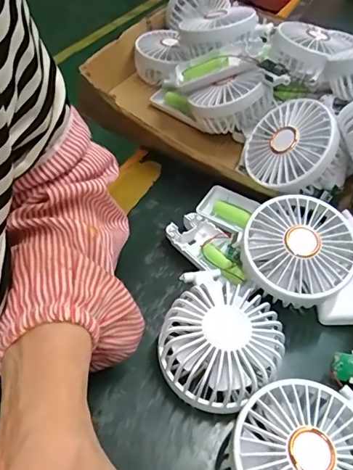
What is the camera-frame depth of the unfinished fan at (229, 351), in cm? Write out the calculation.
Edges: (218, 270), (218, 414)
Physical size parallel to the image plane ≈ 10.4 cm
Apparent size = 414 - 270 = 144 px
Focal length ≈ 430 px
Distance from the camera = focal length × physical size / apparent size = 430 × 10.4 / 144 = 31.1 cm
